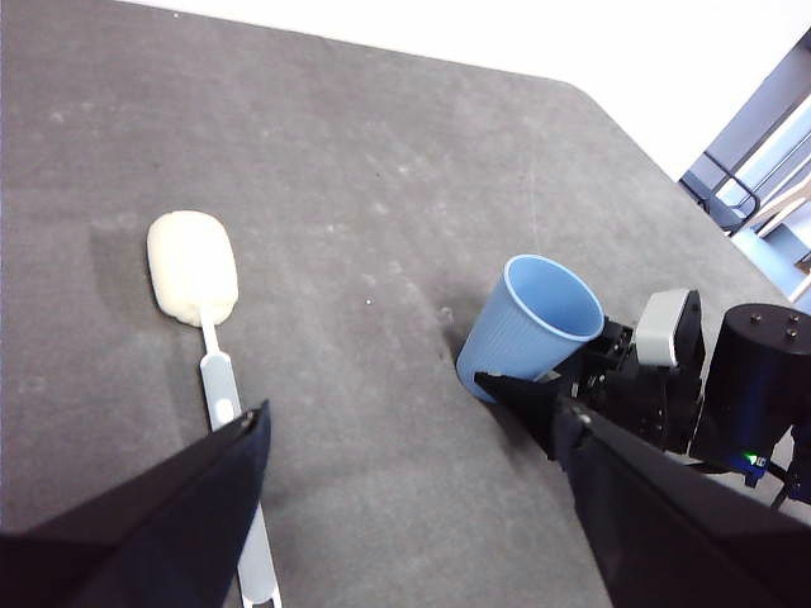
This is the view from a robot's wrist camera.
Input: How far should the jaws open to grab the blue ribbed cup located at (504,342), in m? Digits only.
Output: 0.07
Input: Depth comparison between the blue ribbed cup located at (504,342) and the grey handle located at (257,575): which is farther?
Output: blue ribbed cup
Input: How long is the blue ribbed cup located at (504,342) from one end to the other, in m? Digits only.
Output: 0.12
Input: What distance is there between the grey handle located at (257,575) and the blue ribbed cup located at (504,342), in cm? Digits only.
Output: 22
